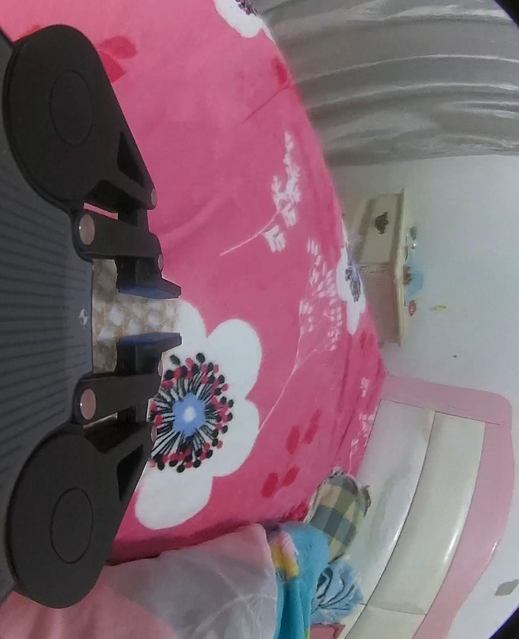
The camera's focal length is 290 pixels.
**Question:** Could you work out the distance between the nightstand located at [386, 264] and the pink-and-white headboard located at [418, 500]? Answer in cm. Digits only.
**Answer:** 70.2

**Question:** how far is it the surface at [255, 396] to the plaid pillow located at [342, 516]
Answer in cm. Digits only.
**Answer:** 40.7

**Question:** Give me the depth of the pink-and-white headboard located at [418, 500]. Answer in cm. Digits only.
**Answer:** 63.1

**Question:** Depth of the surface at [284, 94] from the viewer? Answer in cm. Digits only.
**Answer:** 35.2

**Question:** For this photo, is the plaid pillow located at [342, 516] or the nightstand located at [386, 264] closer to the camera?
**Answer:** plaid pillow

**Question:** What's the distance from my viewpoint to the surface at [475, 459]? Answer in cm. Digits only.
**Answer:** 64.4

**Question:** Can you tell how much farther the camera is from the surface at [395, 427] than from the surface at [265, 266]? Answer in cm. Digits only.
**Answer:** 44.8

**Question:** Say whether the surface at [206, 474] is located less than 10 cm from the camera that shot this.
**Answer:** No.

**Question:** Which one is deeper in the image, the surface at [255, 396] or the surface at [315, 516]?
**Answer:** surface at [315, 516]

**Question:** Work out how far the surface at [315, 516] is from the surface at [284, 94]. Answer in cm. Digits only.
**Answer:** 74.1

